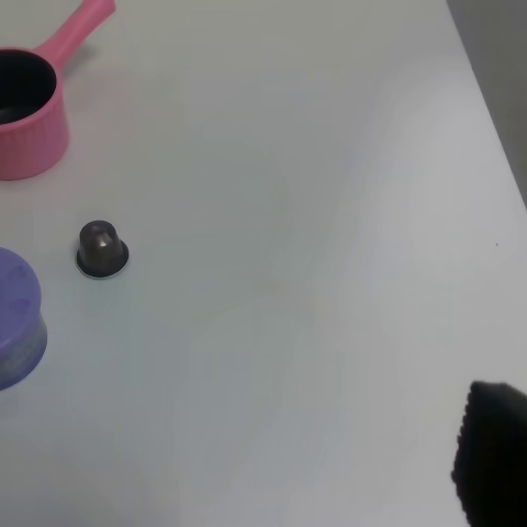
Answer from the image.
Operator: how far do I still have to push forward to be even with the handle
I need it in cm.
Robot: The handle: 42.4 cm.
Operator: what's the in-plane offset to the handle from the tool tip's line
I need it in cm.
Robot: Approximately 9.3 cm left and 2.9 cm up.
